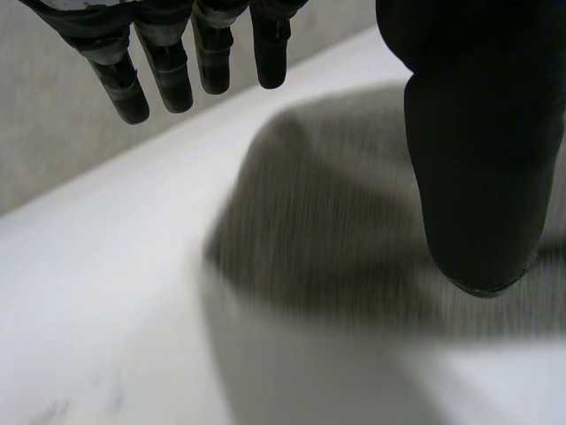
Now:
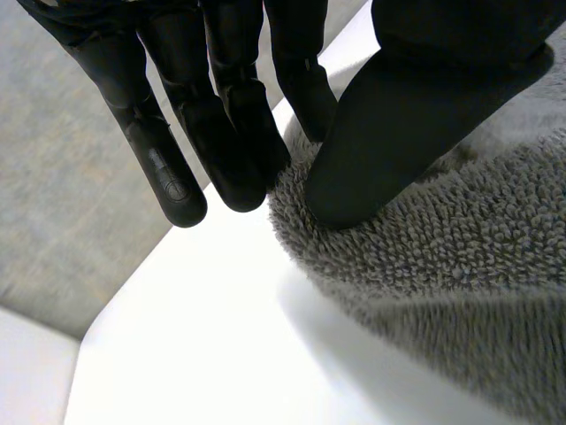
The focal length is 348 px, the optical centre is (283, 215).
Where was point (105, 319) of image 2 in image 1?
[5, 221]
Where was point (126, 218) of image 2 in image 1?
[59, 142]
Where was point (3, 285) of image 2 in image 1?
out of view
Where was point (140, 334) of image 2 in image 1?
[28, 235]
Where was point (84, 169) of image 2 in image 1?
[36, 86]
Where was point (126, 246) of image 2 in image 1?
[50, 167]
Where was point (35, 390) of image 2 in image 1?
out of view
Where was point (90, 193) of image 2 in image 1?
[34, 109]
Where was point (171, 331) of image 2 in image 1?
[53, 237]
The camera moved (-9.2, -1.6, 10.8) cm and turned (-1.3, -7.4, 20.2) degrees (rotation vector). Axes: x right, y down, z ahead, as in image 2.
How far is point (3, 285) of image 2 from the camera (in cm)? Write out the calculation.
Same point in image 1: out of view, so can't triangulate
Depth: about 54.3 cm
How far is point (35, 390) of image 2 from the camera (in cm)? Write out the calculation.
Same point in image 1: out of view, so can't triangulate
Depth: about 45.6 cm
